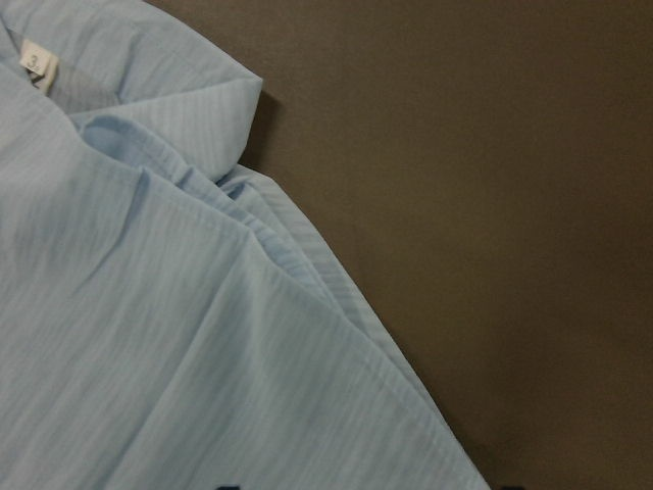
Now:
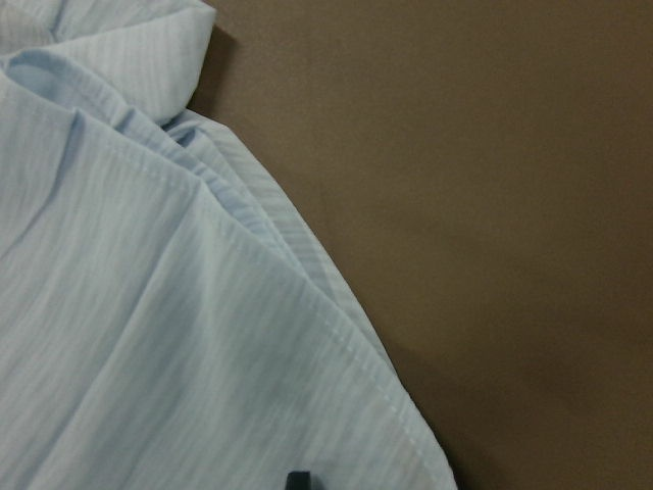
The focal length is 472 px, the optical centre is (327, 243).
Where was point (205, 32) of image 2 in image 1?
[253, 99]
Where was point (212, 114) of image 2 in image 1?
[259, 168]
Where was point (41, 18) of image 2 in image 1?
[107, 83]
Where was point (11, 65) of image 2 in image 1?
[85, 129]
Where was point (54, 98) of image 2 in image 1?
[122, 156]
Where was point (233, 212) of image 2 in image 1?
[277, 259]
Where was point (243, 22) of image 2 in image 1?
[285, 88]
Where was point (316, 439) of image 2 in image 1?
[352, 458]
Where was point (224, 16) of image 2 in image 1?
[269, 81]
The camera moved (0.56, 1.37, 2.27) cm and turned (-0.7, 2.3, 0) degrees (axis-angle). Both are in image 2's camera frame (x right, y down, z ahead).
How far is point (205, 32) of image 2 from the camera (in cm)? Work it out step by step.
Match in image 1: (253, 99)
Lens distortion: small
Corrected for the turn = (253, 99) rotated by (0.7, -2.3, 0) degrees = (233, 92)
Shift in y = 92 - 32 = 60 px
Pixels from centre = 92 - 243 = -151 px
Depth = (focal length * move down - pixels from centre * move ahead) / shift = (472 * 1.37 - (-151) * 2.27) / 60 = (646.64 - (-342.77)) / 60 = 989.41 / 60 = 16.5 cm
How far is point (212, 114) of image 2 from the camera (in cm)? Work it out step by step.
Match in image 1: (259, 168)
Lens distortion: small
Corrected for the turn = (259, 168) rotated by (0.7, -2.3, 0) degrees = (239, 162)
Shift in y = 162 - 114 = 48 px
Pixels from centre = 162 - 243 = -81 px
Depth = (focal length * move down - pixels from centre * move ahead) / shift = (472 * 1.37 - (-81) * 2.27) / 48 = (646.64 - (-183.87)) / 48 = 830.51 / 48 = 17.3 cm
